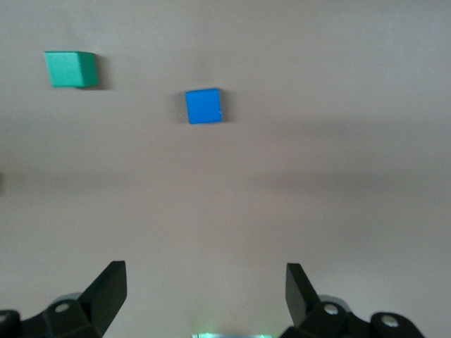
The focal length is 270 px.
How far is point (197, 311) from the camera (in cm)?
61.9
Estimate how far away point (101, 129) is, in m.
0.470
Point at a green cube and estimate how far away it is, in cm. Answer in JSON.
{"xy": [70, 68], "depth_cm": 38.8}
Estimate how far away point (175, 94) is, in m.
0.451
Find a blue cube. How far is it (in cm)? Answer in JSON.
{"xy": [203, 105], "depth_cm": 41.3}
